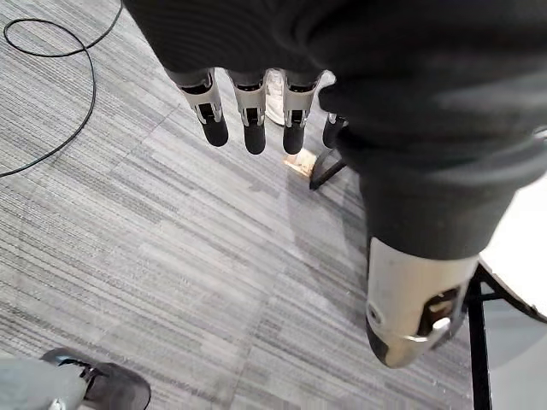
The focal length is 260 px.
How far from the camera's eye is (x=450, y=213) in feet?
0.250

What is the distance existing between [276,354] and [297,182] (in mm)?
537

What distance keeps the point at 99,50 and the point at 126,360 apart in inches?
34.47

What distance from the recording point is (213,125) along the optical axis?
0.152 m

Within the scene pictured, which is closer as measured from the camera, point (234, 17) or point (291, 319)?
point (234, 17)

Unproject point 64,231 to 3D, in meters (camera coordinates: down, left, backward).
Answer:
(0.042, 0.466, -0.557)

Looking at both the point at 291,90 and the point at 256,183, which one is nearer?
the point at 291,90

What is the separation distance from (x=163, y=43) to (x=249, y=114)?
8.8 centimetres

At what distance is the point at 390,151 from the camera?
0.070 metres

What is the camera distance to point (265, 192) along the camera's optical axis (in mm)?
828

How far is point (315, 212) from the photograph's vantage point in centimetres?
88.5

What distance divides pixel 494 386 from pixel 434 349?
18.3 cm

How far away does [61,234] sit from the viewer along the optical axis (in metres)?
0.553

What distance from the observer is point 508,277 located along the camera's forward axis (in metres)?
0.511

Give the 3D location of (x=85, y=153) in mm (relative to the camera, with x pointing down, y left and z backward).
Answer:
(-147, 485, -643)

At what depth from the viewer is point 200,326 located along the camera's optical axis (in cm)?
58.8

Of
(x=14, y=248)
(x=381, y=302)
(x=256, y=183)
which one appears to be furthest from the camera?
(x=256, y=183)

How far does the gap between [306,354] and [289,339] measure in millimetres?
60

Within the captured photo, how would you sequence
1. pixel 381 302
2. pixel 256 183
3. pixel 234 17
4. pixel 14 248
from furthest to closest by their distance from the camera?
pixel 256 183 > pixel 14 248 > pixel 381 302 > pixel 234 17

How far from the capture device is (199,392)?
21.07 inches

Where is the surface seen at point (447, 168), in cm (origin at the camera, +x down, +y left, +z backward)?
(-1.2, -4.5, -7.0)

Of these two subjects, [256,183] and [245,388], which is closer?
[245,388]

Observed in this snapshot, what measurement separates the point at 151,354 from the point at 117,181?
0.415 m
